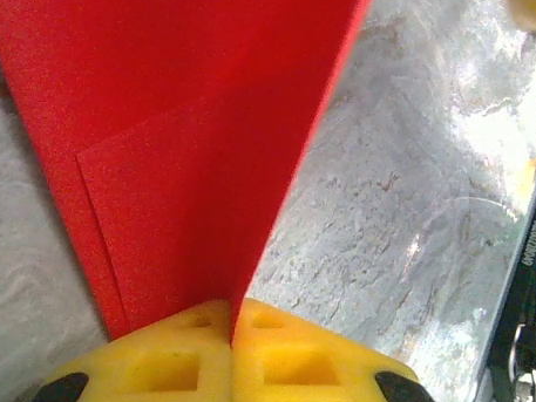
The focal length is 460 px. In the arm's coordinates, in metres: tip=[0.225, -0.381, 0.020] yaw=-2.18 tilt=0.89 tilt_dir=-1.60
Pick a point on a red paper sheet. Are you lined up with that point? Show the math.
Red paper sheet: at (181, 35)
Spot straight below the gripper: (207, 318)
Error right in the image ≈ -0.014 m
Error up in the image ≈ 0.056 m
Image right, in the arm's axes = (cos(yaw), sin(yaw)) = (cos(-2.18), sin(-2.18)) = (-0.572, -0.820)
Image up, in the arm's axes = (-sin(yaw), cos(yaw)) = (0.820, -0.572)
Move = error right * image right + error up * image up = -0.014 * (-0.572, -0.820) + 0.056 * (0.820, -0.572) = (0.054, -0.021) m
Target = tip + move = (0.225, -0.381) + (0.054, -0.021) = (0.279, -0.402) m
Length of the move = sqrt(0.054^2 + (-0.021)^2) = 0.058 m
Lined up (within 0.02 m)? 0.058 >= 0.02, so no
